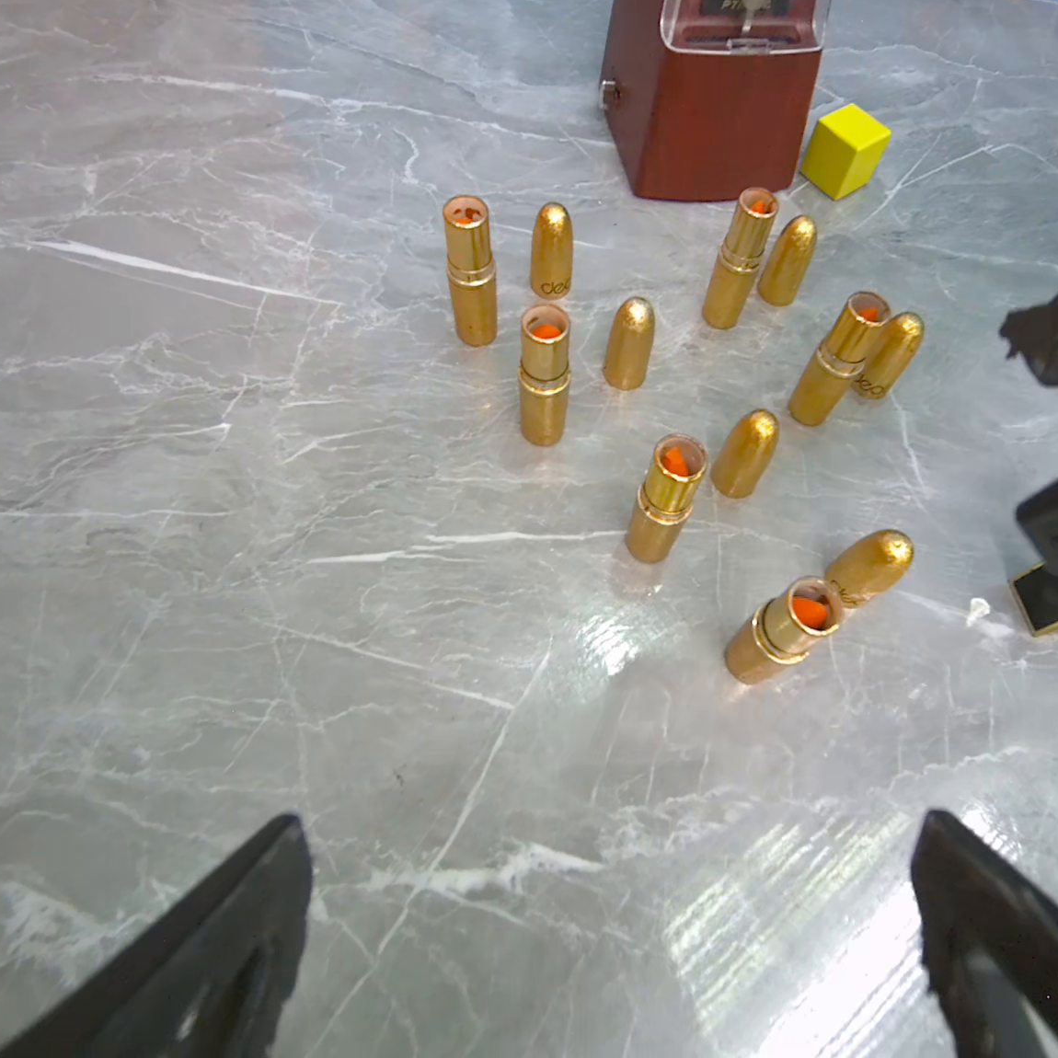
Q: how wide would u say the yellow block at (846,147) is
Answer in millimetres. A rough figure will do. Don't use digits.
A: thirty-nine millimetres
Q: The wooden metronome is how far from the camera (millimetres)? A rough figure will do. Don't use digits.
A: two hundred seventy-seven millimetres
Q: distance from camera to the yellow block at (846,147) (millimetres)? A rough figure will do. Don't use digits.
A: three hundred twenty-six millimetres
